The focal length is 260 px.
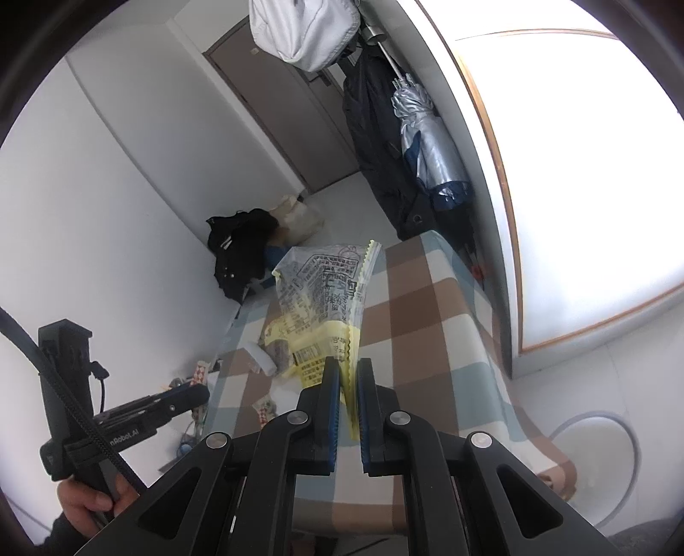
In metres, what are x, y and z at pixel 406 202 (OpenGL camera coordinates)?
(0.109, 0.175, -0.456)

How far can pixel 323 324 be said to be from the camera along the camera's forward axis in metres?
0.126

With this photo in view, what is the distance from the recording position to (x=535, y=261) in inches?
12.18

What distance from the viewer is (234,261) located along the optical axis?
1.224 meters

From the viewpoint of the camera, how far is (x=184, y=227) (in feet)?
4.089

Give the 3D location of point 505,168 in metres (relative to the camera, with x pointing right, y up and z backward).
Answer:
(0.175, 0.143, -0.229)

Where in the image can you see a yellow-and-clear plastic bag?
(329, 308)

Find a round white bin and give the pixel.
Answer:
(594, 453)

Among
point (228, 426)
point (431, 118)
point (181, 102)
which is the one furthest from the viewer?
point (181, 102)

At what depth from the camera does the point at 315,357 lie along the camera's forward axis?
126mm

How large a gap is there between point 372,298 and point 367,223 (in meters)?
1.214

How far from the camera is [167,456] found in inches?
31.52

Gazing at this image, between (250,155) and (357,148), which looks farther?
(250,155)

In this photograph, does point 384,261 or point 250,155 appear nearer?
point 384,261

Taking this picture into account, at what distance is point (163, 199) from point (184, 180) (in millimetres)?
232

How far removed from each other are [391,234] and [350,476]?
3.942ft

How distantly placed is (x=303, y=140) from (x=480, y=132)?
8.133ft

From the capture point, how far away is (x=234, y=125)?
6.104ft

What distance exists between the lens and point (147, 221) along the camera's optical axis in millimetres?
1034
